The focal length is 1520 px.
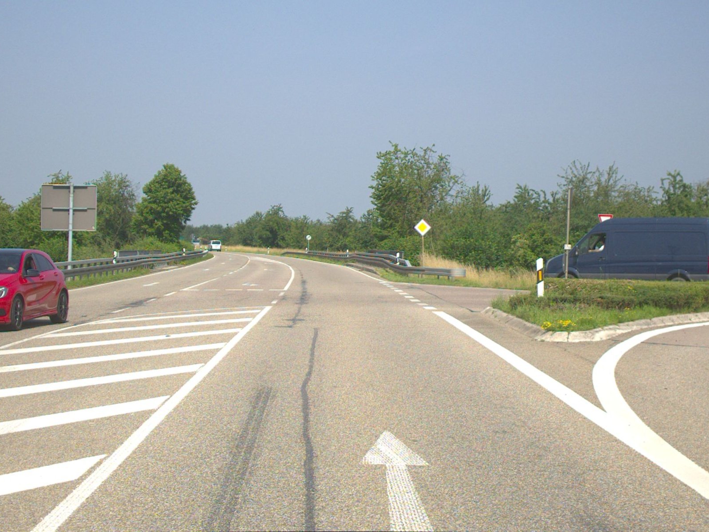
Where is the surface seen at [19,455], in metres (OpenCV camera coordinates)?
(-2.43, 1.37, 10.98)

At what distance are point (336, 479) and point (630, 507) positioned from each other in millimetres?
1943

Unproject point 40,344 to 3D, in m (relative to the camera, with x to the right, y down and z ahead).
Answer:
(-4.76, 1.18, 22.95)

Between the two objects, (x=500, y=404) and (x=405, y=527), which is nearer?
(x=405, y=527)

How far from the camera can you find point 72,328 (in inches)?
1072

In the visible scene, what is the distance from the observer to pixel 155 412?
13.9m

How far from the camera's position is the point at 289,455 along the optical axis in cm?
1123

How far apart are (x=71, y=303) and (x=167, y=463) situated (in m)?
18.6

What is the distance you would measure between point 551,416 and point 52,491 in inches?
243

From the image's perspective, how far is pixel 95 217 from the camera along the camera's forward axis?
67.2 metres

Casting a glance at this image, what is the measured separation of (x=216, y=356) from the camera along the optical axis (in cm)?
2057

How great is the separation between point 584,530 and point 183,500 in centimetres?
243

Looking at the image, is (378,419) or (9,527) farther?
(378,419)

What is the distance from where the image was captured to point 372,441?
1213 cm

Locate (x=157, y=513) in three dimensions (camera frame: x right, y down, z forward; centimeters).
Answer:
(-115, 143, 886)

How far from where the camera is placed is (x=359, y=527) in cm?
849

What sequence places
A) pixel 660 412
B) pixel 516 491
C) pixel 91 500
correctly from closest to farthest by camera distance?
pixel 91 500
pixel 516 491
pixel 660 412

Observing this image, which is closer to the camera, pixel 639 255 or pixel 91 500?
pixel 91 500

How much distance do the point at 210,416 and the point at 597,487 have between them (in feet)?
15.2

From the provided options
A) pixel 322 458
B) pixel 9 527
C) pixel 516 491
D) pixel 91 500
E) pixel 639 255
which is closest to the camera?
pixel 9 527

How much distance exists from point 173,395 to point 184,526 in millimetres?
7174

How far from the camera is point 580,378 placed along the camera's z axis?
18.2 m

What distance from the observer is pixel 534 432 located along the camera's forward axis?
1299 cm
